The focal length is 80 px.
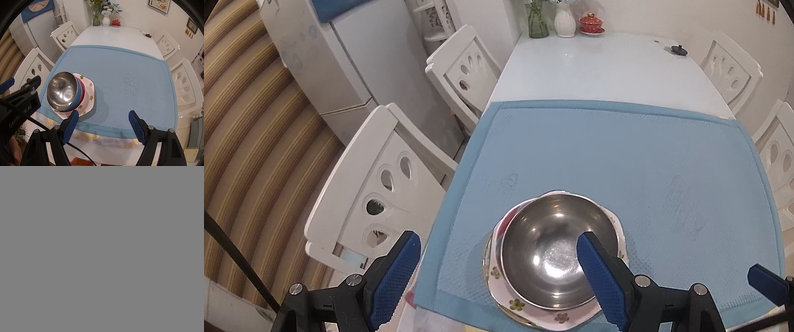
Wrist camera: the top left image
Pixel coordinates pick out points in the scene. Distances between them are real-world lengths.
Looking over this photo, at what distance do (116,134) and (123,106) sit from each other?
4.46 inches

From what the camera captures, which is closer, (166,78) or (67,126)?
(67,126)

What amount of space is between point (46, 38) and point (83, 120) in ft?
3.67

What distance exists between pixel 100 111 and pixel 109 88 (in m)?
0.10

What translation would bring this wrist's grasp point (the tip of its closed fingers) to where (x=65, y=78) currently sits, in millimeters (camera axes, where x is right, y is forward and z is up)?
(-111, 85, 73)

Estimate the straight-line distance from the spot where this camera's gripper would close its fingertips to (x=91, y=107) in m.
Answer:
0.13

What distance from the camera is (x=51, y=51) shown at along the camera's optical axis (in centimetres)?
85.4

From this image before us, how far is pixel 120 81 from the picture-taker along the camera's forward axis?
1.123 feet

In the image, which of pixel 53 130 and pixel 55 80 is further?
pixel 55 80

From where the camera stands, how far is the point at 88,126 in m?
0.26

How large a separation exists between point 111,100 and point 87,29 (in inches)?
32.03

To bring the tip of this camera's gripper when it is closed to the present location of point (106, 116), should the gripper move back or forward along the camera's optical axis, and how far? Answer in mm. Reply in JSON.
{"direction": "forward", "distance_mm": 150}

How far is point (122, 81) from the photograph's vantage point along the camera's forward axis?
343 mm

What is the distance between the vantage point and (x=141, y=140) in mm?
64

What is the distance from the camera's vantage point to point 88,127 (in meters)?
0.26

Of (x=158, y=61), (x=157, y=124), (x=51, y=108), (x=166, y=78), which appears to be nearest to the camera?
(x=157, y=124)

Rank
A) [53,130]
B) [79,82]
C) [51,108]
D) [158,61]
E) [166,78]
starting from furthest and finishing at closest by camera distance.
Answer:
1. [158,61]
2. [166,78]
3. [51,108]
4. [79,82]
5. [53,130]

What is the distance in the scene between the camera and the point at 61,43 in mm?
498

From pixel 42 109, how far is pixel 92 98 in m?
0.25

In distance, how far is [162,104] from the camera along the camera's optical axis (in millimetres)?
285

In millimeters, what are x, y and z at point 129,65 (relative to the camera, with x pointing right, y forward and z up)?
(141, 385, 133)

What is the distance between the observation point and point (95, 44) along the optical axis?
1.595 feet

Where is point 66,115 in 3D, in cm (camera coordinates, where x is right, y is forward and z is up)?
(-12.7, 24.2, -8.8)

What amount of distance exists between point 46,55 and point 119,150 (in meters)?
1.24

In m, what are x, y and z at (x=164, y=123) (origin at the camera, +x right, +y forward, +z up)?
(0.282, 0.247, -0.149)

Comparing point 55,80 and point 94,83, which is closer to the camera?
point 55,80

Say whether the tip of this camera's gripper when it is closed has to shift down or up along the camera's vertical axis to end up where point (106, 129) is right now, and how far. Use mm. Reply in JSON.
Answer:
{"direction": "down", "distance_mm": 104}
